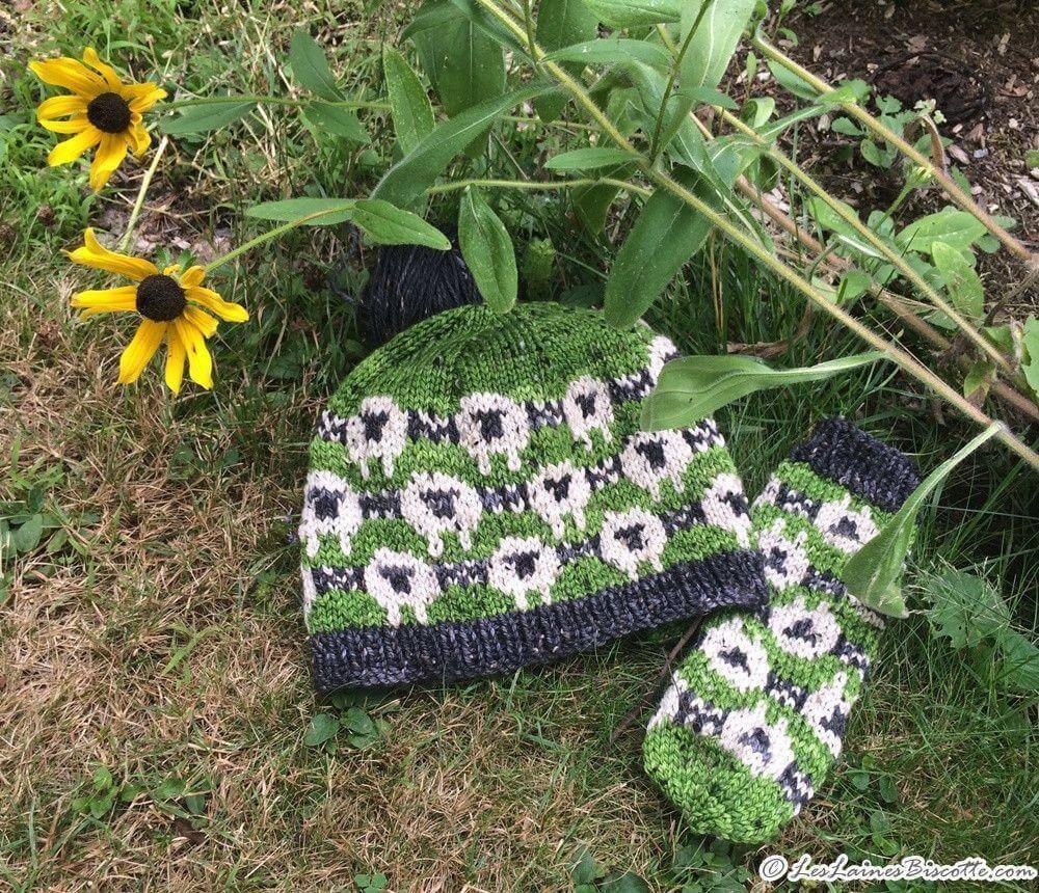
- depth at the knitted mitten located at x=780, y=646: 768 mm
- depth to the knitted hat located at x=507, y=502: 771 mm
- range to point x=139, y=453: 801 mm
- the dark grey ribbed brim located at x=535, y=628 distance from lens: 763 mm
- estimated depth of the black yarn tassel located at x=413, y=289: 771 mm
- point x=189, y=705 depth estimate: 770 mm
- point x=284, y=437 z distance from camera: 801 mm
